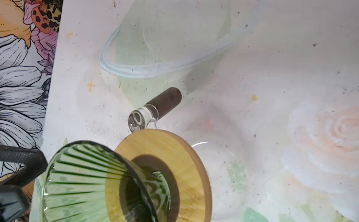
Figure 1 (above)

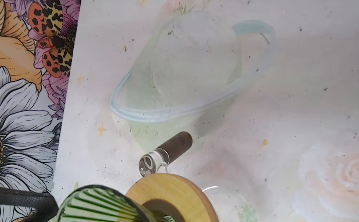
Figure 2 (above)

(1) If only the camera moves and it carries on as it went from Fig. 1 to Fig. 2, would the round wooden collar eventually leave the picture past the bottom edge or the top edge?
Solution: The bottom edge
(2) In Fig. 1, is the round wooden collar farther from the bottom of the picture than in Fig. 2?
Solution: Yes
